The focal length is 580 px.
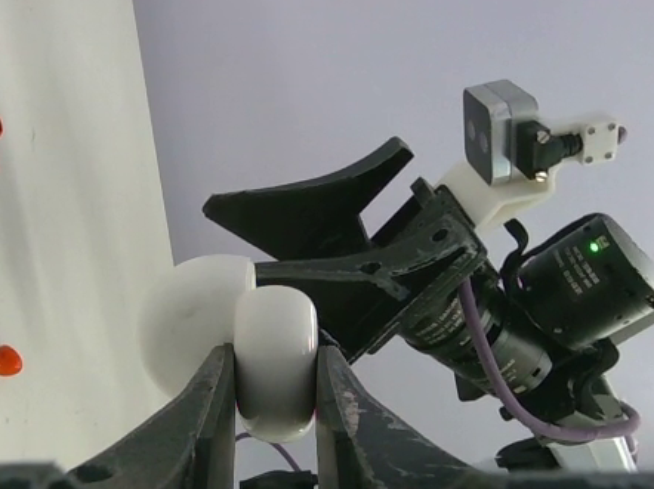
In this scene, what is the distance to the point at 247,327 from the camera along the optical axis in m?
0.132

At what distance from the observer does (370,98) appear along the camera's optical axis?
781 millimetres

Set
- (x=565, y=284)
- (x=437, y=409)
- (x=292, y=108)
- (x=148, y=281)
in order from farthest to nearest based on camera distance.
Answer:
(x=437, y=409) → (x=292, y=108) → (x=148, y=281) → (x=565, y=284)

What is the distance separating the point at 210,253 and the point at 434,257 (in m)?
0.595

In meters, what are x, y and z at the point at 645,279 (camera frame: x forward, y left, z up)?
(0.285, -0.152, -0.017)

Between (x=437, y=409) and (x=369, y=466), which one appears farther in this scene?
(x=437, y=409)

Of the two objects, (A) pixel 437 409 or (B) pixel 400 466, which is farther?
(A) pixel 437 409

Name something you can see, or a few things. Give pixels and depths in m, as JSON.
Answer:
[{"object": "white charging case", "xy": [272, 339], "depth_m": 0.131}]

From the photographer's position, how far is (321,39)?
0.760 metres

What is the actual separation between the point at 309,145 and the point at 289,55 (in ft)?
0.388

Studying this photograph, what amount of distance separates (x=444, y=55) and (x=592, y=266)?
546 mm

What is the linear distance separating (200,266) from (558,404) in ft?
0.883

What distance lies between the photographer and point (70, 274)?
1.254 ft

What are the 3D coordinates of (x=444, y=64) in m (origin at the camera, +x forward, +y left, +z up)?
(0.780, -0.152, 0.235)

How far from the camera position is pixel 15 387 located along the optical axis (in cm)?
28.6

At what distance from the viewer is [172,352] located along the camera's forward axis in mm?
147

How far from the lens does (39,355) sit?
0.319m

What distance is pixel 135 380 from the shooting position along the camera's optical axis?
0.514 metres
